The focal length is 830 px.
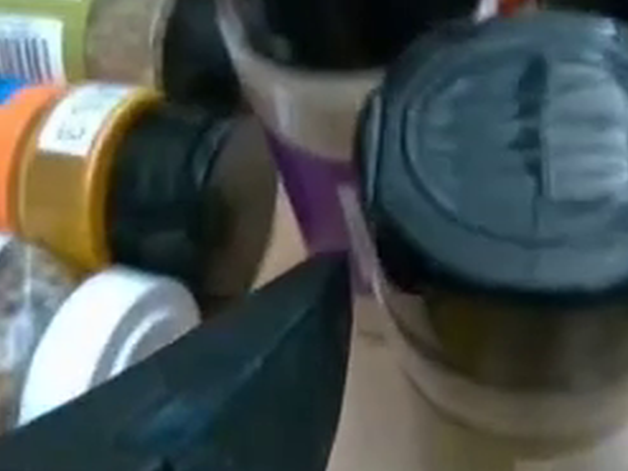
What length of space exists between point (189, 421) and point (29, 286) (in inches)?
4.68

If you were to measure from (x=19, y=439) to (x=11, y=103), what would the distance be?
14.7 centimetres

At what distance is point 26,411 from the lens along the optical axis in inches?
6.45

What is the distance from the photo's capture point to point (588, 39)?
0.321 ft

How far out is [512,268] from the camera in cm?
8.4

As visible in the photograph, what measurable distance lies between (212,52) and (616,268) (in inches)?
5.85

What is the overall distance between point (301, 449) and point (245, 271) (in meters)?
0.116

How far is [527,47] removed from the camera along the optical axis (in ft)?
0.324

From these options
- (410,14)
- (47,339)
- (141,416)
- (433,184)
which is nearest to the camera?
(141,416)

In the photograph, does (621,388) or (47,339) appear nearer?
(621,388)

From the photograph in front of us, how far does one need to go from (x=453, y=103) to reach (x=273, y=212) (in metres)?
0.126

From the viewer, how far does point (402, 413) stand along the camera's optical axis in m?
0.190

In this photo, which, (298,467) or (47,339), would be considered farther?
(47,339)

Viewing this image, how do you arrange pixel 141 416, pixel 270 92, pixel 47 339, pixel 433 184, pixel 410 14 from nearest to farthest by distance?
pixel 141 416 < pixel 433 184 < pixel 410 14 < pixel 270 92 < pixel 47 339

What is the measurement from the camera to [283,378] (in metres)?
0.088

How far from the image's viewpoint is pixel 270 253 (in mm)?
220

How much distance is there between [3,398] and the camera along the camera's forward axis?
6.65 inches

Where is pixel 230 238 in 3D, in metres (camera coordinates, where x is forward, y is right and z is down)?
(0.198, -0.018, 0.000)

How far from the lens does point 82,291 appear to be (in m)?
0.173

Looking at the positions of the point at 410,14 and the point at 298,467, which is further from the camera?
the point at 410,14

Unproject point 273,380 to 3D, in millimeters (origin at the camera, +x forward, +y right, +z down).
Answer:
(85, -3, 14)

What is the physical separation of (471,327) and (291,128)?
0.062 meters

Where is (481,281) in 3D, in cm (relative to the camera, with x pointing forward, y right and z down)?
(8.4, 1.7, 0.5)
